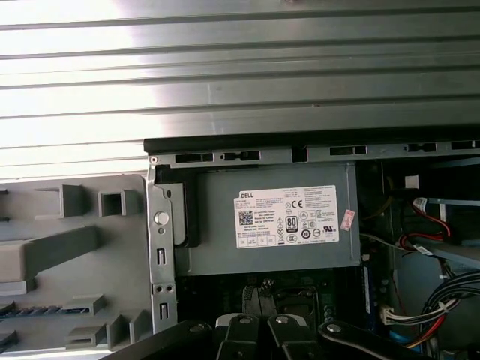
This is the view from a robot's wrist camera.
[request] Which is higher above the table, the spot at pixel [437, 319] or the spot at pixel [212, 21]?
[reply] It's the spot at pixel [437, 319].
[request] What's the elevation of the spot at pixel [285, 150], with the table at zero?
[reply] Its height is 0.164 metres.
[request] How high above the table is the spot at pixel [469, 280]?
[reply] It's 0.071 metres up.
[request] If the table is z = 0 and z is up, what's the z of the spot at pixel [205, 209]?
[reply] Its height is 0.154 metres.
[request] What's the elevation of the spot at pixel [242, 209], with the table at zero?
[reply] Its height is 0.153 metres.
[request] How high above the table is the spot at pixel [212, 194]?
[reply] It's 0.154 metres up.
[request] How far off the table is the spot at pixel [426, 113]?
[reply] Its height is 0.000 metres.
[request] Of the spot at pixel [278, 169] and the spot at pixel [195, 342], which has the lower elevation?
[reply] It's the spot at pixel [278, 169].
